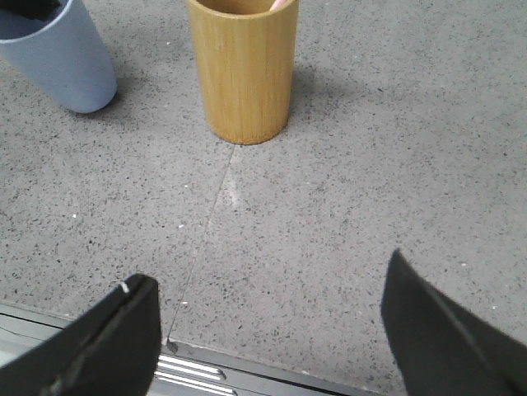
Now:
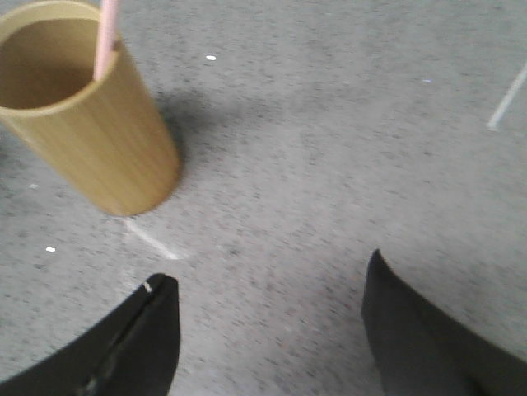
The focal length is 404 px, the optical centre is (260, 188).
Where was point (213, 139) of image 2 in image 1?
[319, 104]
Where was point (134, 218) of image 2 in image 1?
[242, 146]
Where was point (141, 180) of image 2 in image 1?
[264, 109]
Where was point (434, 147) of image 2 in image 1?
[513, 151]
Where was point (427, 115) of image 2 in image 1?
[511, 126]
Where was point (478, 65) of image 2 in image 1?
out of view
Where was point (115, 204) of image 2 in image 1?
[236, 126]
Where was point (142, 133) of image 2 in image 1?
[282, 66]
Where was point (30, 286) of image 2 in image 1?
[151, 175]
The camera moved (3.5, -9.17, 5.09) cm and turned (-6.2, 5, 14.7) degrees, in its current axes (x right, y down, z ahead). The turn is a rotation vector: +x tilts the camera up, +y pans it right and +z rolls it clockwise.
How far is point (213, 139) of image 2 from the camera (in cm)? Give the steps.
Same point in image 1: (319, 104)
Lens distortion: small
Without the rotation = (319, 104) rotated by (6.2, -5, -14.7) degrees = (256, 50)
Shift in y = 50 - 139 = -89 px
Pixels from centre = 50 - 188 = -138 px
Depth = (focal length · move down - pixels from centre · move ahead) / shift = (404 · (-9.17) - (-138) · 5.09) / (-89) = (-3704.68 - (-702.42)) / (-89) = -3002.26 / (-89) = 33.7 cm
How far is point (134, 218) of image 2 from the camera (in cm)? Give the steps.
Same point in image 1: (242, 146)
Lens distortion: small
Without the rotation = (242, 146) rotated by (6.2, -5, -14.7) degrees = (190, 112)
Shift in y = 112 - 218 = -106 px
Pixels from centre = 112 - 188 = -76 px
Depth = (focal length · move down - pixels from centre · move ahead) / shift = (404 · (-9.17) - (-76) · 5.09) / (-106) = (-3704.68 - (-386.84)) / (-106) = -3317.84 / (-106) = 31.3 cm
